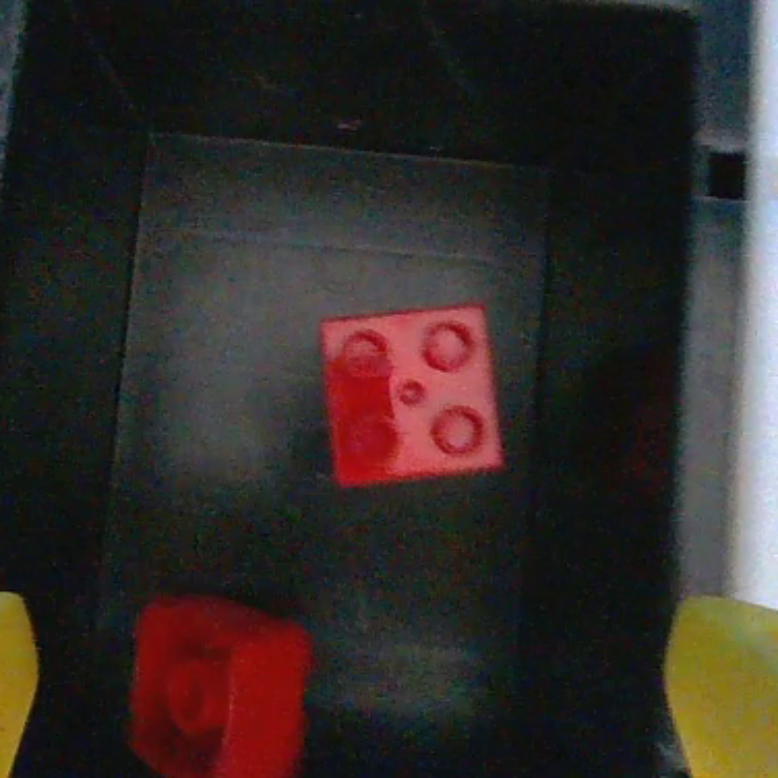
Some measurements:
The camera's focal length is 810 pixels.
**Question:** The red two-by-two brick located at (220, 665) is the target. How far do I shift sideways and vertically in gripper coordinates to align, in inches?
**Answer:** left by 0.9 inches / down by 1.8 inches

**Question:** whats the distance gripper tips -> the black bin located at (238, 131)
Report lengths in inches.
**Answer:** ~5.0 inches

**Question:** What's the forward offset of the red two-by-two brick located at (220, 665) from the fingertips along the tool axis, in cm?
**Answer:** ~3.6 centimetres

